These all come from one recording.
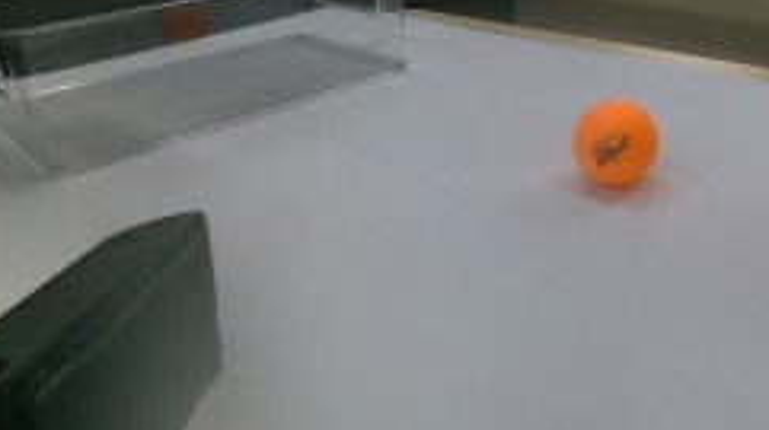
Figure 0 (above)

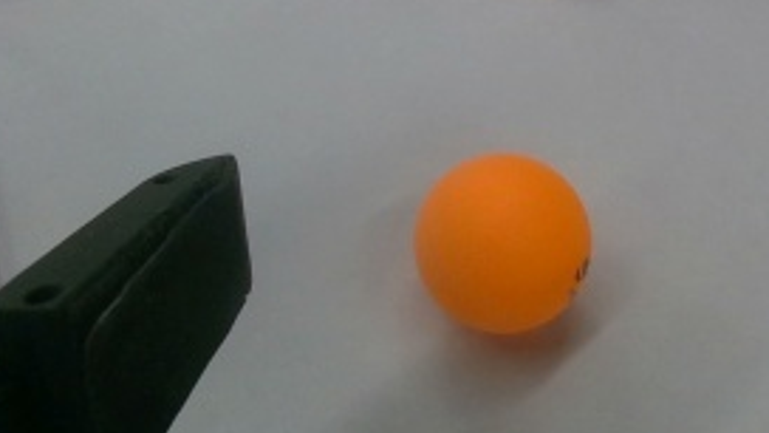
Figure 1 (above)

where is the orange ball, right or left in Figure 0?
right

